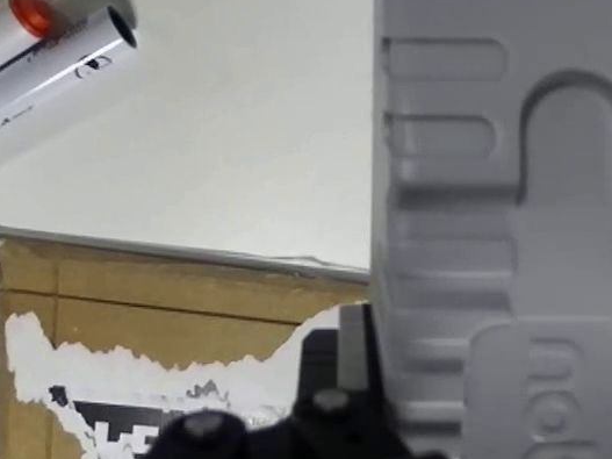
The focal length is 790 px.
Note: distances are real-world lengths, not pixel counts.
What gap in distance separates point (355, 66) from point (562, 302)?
216 millimetres

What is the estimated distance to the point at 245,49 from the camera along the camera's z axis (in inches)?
12.52

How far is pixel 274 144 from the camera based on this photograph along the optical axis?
1.107 feet

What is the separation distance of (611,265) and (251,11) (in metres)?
0.221

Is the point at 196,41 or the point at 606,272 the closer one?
the point at 606,272

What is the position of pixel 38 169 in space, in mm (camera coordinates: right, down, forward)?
(-110, -25, 338)

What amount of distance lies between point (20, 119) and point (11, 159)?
0.019 meters

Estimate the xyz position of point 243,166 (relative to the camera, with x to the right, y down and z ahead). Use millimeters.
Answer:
(-26, -26, 341)

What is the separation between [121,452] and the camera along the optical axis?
0.408 meters

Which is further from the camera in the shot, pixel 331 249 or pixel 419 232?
pixel 331 249

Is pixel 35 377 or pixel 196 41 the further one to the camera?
pixel 35 377

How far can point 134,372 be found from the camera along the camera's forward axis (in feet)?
1.263

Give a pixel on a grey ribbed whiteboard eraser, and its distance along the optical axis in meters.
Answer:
[574,131], 0.121 meters

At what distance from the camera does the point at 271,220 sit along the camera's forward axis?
35.4cm

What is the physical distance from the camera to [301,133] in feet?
1.099

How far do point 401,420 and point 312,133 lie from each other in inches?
8.61

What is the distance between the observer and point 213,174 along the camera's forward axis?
13.48 inches

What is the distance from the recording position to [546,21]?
12.0cm
